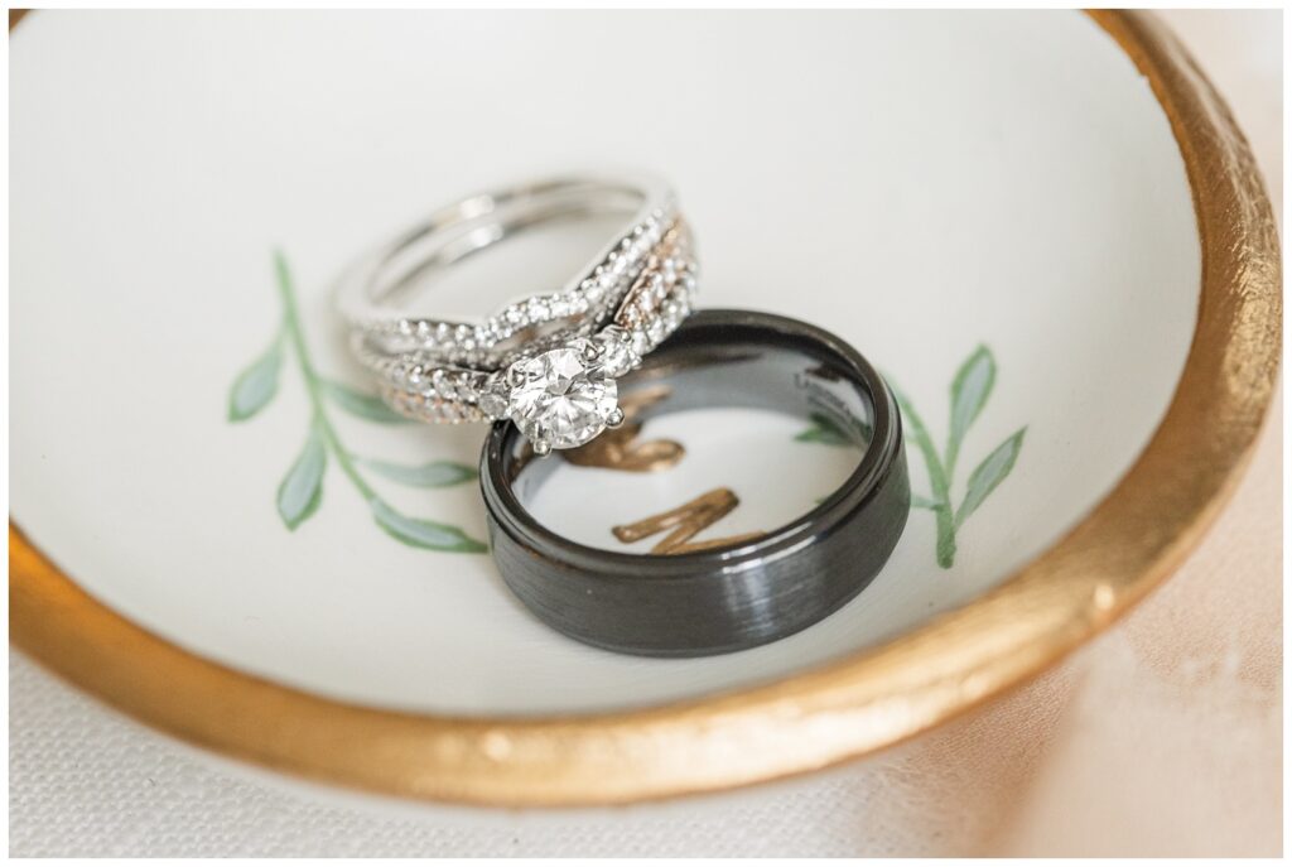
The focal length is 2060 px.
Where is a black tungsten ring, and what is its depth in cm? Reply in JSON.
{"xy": [737, 571], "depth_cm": 10.3}
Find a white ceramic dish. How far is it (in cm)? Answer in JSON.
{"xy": [789, 212], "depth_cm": 13.3}
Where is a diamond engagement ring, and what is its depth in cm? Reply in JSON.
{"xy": [528, 332], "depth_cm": 12.1}
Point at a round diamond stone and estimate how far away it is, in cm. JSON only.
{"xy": [562, 398], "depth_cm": 11.5}
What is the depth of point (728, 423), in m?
0.125
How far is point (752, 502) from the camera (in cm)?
11.8
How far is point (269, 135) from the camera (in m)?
0.135
